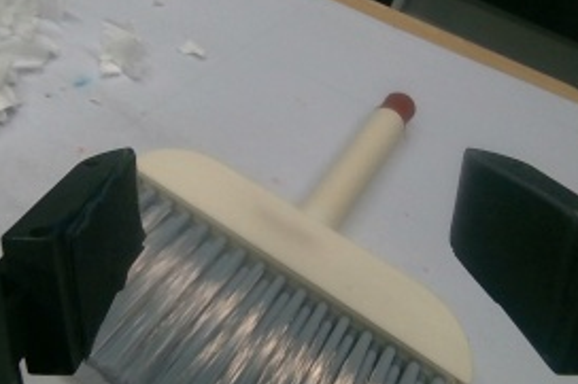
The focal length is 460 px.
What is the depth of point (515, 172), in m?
0.081
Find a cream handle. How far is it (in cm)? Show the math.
Pixel: (355, 166)
Edges: (347, 147), (376, 169)
Apparent size = √((376 − 347)² + (169 − 147)²) = 36 px
True size ≈ 2.1 cm
Distance = focal length × true size / apparent size = 460 × 2.1 / 36 = 26.8 cm
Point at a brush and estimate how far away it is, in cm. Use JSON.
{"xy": [215, 334], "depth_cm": 15.6}
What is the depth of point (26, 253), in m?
0.064
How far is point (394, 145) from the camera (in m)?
0.291
